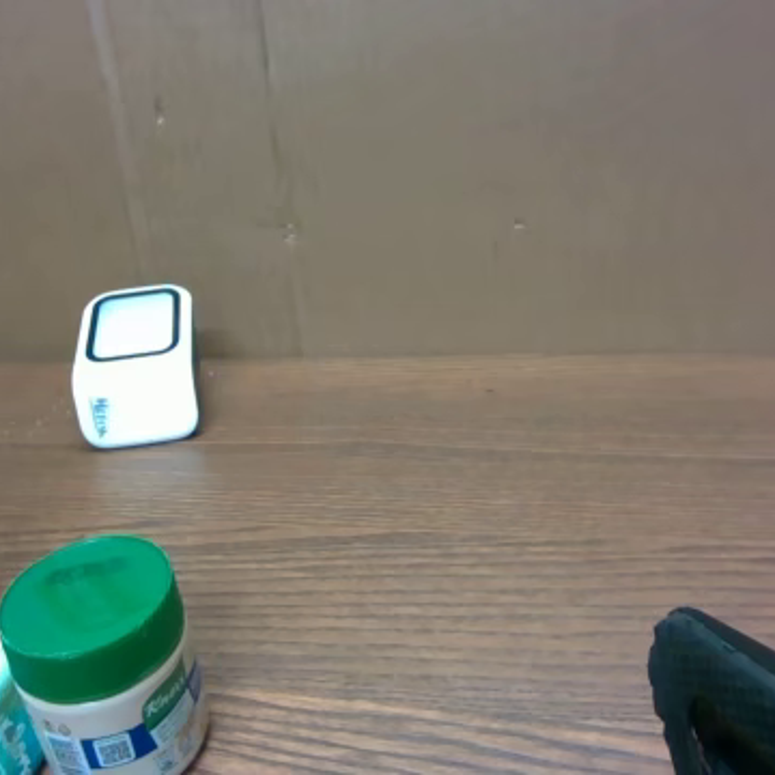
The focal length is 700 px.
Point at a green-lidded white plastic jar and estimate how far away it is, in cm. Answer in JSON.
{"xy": [93, 616], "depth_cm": 25.1}
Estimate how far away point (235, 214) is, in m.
0.613
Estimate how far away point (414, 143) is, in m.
0.558
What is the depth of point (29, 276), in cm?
68.7
